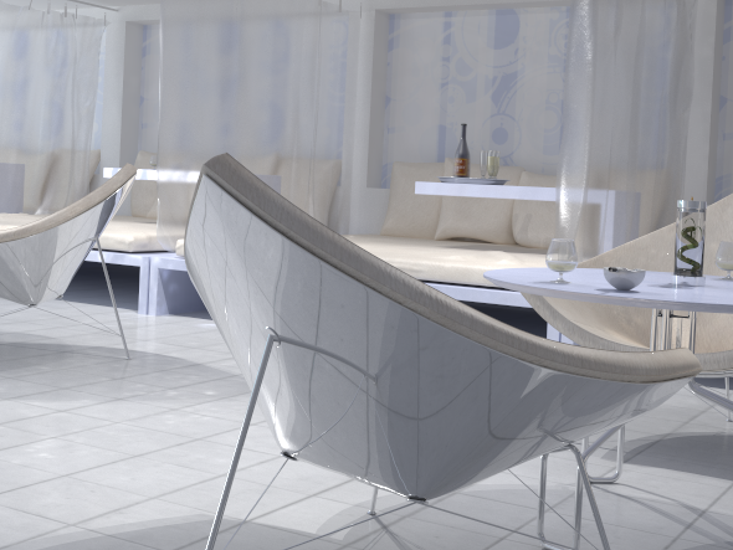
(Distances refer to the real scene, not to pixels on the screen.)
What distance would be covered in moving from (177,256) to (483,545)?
3.71 metres

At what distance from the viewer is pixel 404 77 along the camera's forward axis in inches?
289

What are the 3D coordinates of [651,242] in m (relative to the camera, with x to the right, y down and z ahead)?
(0.93, -0.11, 3.61)

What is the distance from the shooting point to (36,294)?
4058 millimetres

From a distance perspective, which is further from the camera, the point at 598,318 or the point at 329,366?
the point at 598,318

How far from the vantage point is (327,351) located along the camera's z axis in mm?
1732

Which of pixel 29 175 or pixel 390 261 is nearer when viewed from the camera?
pixel 390 261

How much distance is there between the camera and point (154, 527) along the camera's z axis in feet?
7.48

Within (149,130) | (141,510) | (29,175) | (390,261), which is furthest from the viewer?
(149,130)

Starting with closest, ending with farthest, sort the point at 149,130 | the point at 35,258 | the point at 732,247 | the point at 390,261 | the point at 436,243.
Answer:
the point at 732,247, the point at 35,258, the point at 390,261, the point at 436,243, the point at 149,130

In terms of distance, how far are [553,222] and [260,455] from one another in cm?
381

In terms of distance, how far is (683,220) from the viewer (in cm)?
242

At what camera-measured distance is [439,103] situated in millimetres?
7212

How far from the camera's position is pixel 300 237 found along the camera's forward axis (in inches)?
64.2

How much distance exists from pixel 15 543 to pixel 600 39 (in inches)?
135

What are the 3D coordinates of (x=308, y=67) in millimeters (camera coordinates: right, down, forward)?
(-358, -1287, 6764)

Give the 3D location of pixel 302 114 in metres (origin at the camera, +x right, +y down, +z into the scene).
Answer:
(-0.39, -0.98, 6.69)

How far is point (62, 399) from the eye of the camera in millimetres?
3479

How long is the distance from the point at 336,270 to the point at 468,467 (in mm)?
404

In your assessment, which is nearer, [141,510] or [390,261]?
[141,510]

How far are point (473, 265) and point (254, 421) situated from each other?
172cm

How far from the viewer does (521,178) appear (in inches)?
261

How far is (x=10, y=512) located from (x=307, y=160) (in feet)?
15.2
